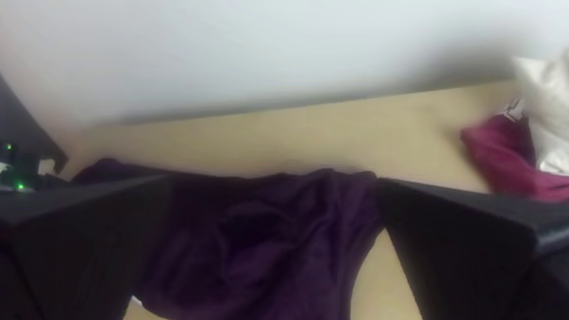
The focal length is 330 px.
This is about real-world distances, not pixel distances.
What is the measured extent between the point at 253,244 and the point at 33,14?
3.278 feet

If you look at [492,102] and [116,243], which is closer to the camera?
[116,243]

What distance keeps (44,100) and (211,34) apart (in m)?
1.046

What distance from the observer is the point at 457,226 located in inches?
2.58

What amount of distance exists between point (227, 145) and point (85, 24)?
566mm

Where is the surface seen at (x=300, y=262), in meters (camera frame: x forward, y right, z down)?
(0.321, 0.016, 0.106)

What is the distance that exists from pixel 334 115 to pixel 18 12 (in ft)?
3.565

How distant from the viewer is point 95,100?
3.167 feet

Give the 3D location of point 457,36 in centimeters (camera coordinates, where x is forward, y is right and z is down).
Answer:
(48.8, 31.2, -20.7)

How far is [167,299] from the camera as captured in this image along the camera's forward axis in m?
0.369

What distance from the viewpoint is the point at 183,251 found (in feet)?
1.344

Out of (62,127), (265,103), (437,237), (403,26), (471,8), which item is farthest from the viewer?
(62,127)

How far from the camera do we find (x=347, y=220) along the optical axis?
1.100ft

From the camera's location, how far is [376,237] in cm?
34.2

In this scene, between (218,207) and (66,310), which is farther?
(218,207)

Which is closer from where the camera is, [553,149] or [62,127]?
[553,149]

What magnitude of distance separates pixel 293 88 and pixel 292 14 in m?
0.178

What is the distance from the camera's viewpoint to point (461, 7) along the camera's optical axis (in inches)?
17.48

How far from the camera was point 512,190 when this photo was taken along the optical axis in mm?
280

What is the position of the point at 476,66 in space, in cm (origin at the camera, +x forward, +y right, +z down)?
(51.9, 36.6, -16.2)

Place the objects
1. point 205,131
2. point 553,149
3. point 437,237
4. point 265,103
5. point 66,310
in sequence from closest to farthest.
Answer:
1. point 66,310
2. point 437,237
3. point 553,149
4. point 205,131
5. point 265,103

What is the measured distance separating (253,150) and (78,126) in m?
1.054

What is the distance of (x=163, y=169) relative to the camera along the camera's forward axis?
585 millimetres
